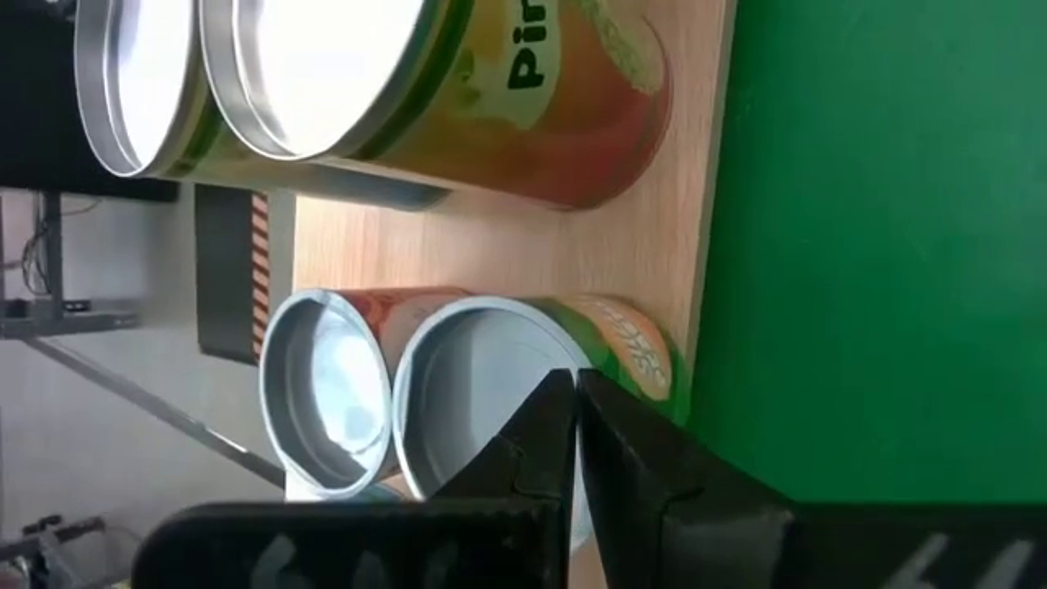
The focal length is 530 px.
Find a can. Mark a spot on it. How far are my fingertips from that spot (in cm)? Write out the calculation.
Where the fingertips would meet: at (577, 392), depth ≈ 11.0 cm
Can: at (496, 95), depth ≈ 9.6 cm
Forward = object depth − fingertip depth = 9.6 − 11.0 = -1.4 cm
Right of the fingertips ≈ -1.6 cm
Down from the fingertips ≈ -5.6 cm
Straight-line distance = √(forward² + right² + down²) = √((-1.4)² + (-1.6)² + (-5.6)²) = 6.0 cm
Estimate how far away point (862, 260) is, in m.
0.160
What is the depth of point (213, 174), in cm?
13.8
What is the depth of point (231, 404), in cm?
178.3
